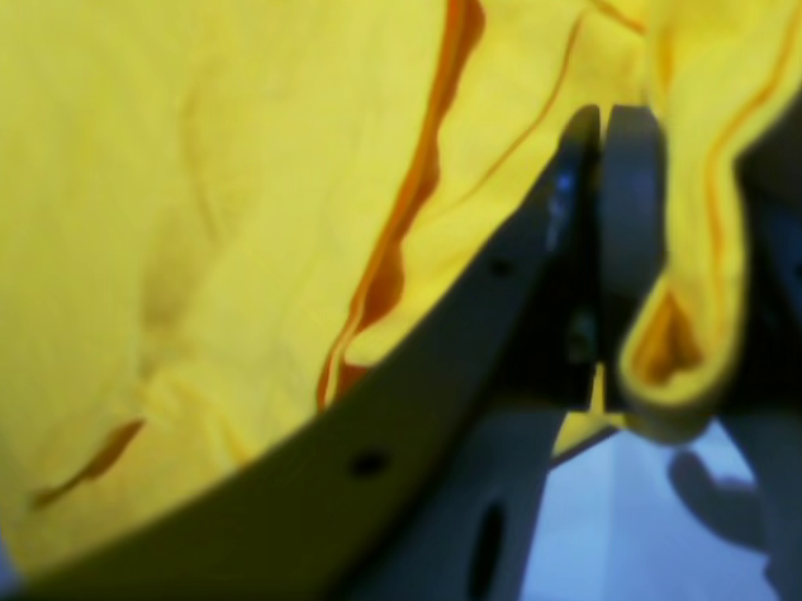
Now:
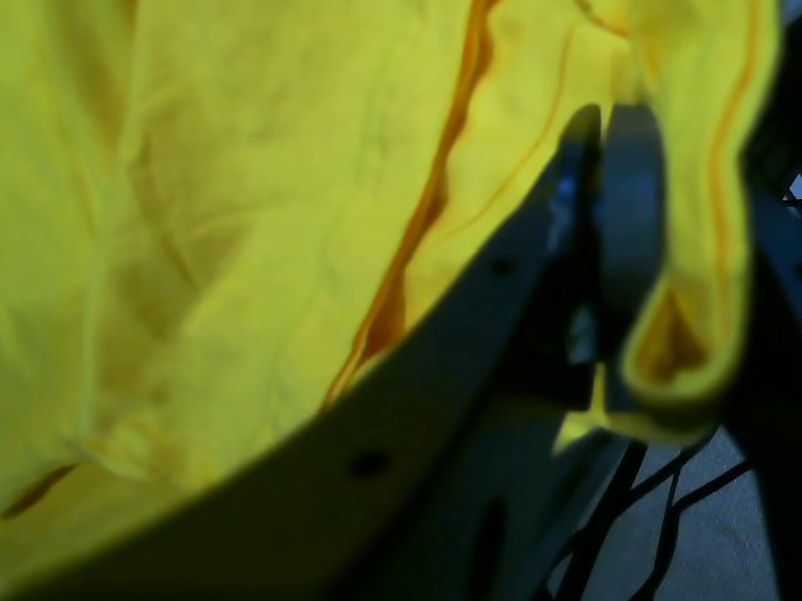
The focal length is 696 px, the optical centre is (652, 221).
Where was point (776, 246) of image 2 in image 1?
on the gripper
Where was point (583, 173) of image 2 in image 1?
on the gripper
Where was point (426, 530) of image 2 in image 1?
on the gripper
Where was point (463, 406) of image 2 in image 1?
on the gripper
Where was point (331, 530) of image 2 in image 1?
on the gripper
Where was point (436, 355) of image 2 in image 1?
on the gripper
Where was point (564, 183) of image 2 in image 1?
on the gripper
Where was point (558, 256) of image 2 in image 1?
on the gripper
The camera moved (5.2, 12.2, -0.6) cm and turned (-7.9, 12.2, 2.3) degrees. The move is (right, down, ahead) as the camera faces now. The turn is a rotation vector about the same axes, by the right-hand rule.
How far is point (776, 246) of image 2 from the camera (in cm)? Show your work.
Match in image 1: it moves with the camera, so can't triangulate
Depth by eye ≈ 8.6 cm
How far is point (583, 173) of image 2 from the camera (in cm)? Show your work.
Match in image 1: it moves with the camera, so can't triangulate
Depth by eye ≈ 9.8 cm
